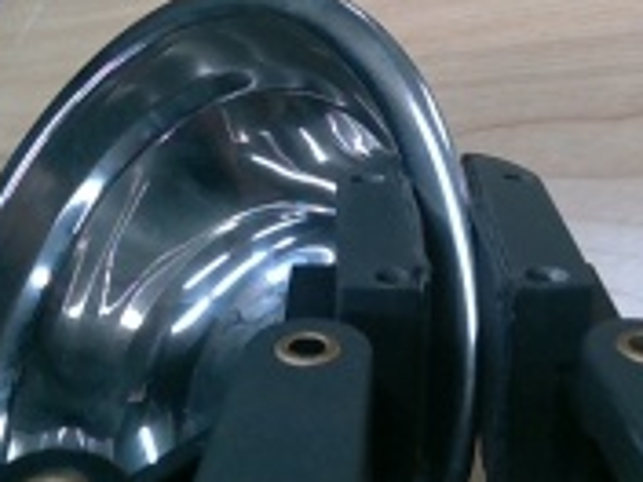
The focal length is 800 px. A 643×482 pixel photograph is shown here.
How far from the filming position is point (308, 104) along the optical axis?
0.17 m

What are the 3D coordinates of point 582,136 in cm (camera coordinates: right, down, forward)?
(6.1, -2.4, 18.0)

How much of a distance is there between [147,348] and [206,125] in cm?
5.3

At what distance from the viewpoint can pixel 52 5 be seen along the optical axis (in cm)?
46.1

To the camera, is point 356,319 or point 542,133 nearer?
point 356,319

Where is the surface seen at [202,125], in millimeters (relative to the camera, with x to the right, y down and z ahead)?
(-27, -27, 184)

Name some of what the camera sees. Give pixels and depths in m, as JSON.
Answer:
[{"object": "steel bowl", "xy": [199, 301], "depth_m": 0.186}]

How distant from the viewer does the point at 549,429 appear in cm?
8.1

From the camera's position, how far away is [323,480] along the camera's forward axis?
0.06 m

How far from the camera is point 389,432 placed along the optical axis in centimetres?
8.2

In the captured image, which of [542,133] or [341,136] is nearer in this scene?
[341,136]

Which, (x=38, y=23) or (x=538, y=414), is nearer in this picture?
(x=538, y=414)

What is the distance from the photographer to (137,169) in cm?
18.9

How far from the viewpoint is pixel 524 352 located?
0.259 ft

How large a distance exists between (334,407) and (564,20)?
0.532 feet

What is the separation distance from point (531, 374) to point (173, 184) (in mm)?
125

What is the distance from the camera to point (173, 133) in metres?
0.19

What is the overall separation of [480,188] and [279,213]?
8.5cm
